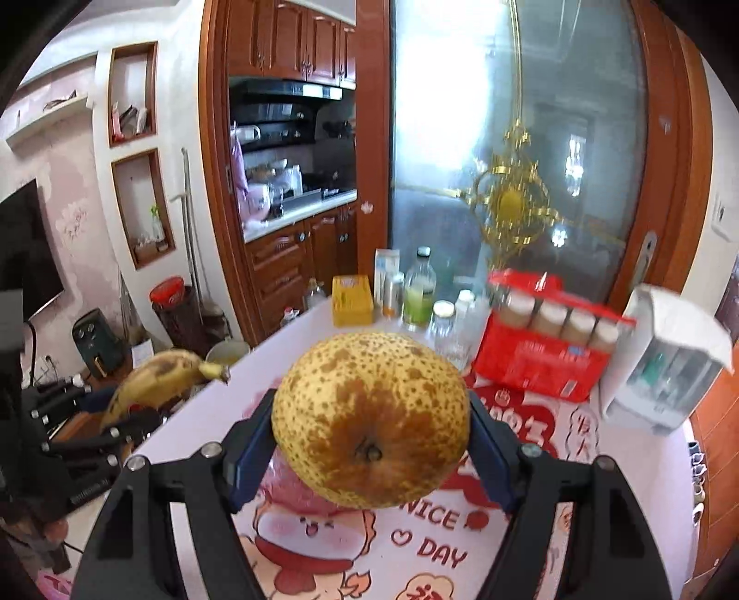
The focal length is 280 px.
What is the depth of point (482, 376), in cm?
56.0
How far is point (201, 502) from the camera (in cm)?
5.0
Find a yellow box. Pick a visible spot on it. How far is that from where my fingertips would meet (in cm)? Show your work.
Where the fingertips would meet: pixel (373, 395), depth: about 12.9 cm
Yellow box: pixel (352, 307), depth: about 69.3 cm
Forward = object depth - fingertip depth = 69.3 - 12.9 = 56.4 cm
Right of the fingertips: about -4.6 cm
Down from the fingertips: about -6.3 cm
Straight-line distance = sqrt(forward^2 + right^2 + down^2) = sqrt(56.4^2 + (-4.6)^2 + (-6.3)^2) = 56.9 cm
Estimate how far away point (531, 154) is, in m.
0.451
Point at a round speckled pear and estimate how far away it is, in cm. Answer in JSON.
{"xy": [370, 413], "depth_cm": 7.5}
